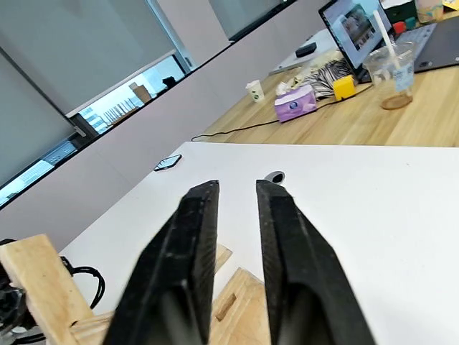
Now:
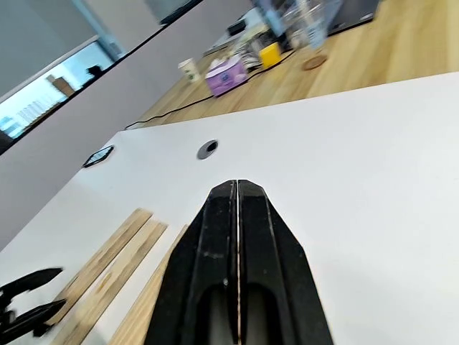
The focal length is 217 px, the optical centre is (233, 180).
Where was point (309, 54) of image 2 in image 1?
[390, 91]
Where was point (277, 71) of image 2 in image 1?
[351, 104]
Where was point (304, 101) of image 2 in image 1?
[384, 147]
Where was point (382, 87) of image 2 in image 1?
out of view
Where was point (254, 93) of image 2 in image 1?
[324, 125]
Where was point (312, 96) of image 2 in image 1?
[393, 142]
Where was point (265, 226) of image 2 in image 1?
on the gripper
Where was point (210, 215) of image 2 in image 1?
on the gripper
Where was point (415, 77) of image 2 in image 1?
out of view
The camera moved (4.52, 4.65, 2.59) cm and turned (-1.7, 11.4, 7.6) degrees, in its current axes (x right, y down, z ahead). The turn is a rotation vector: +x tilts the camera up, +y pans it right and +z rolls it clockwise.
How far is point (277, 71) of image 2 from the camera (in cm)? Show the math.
In image 1: (351, 104)
Lens distortion: small
Corrected for the turn = (351, 104) rotated by (1.7, -11.4, -7.6) degrees = (291, 92)
Disparity in y = 92 - 71 = 21 px
Pixels from centre = 92 - 180 = -88 px
Depth = (focal length * move down - pixels from centre * move ahead) / disparity = (217 * 4.65 - (-88) * 2.59) / 21 = (1009.05 - (-227.92)) / 21 = 1236.97 / 21 = 58.9 cm
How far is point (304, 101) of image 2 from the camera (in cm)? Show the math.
In image 1: (384, 147)
Lens distortion: small
Corrected for the turn = (384, 147) rotated by (1.7, -11.4, -7.6) degrees = (323, 129)
Disparity in y = 129 - 101 = 28 px
Pixels from centre = 129 - 180 = -51 px
Depth = (focal length * move down - pixels from centre * move ahead) / disparity = (217 * 4.65 - (-51) * 2.59) / 28 = (1009.05 - (-132.09)) / 28 = 1141.14 / 28 = 40.8 cm
